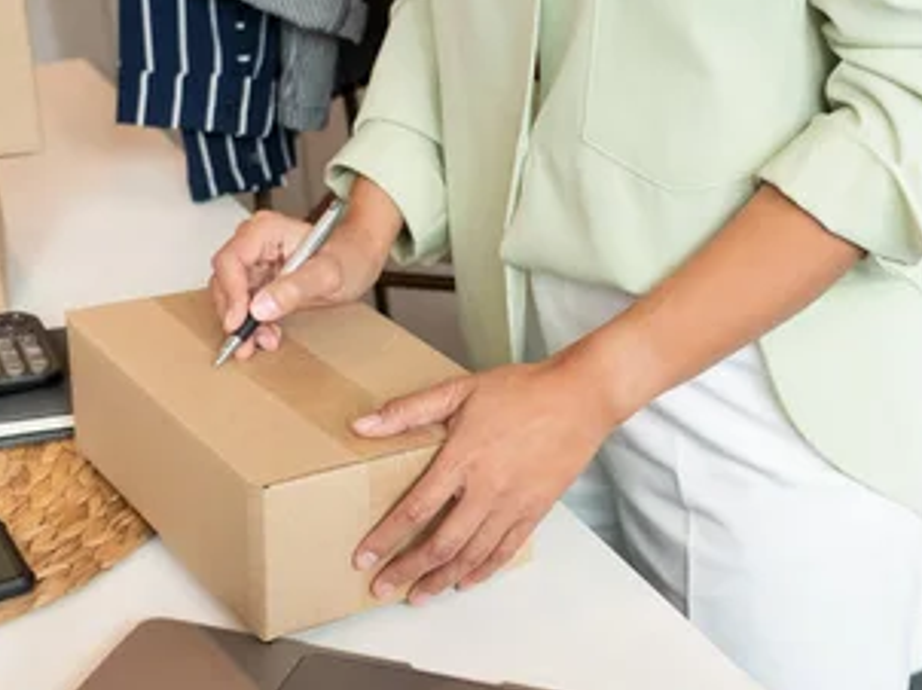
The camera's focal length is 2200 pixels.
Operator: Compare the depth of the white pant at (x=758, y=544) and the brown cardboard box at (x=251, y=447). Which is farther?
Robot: white pant
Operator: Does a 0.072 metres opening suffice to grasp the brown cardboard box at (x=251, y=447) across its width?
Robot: No
